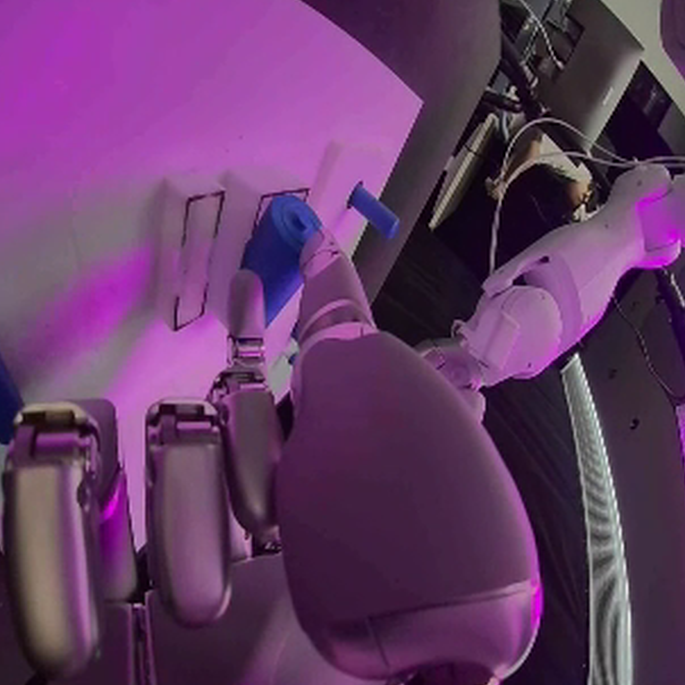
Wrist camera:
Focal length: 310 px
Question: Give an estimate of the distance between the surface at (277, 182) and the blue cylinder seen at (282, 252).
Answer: approximately 1.3 inches

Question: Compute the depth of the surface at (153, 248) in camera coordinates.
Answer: approximately 4.1 inches

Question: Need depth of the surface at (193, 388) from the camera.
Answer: approximately 7.8 inches

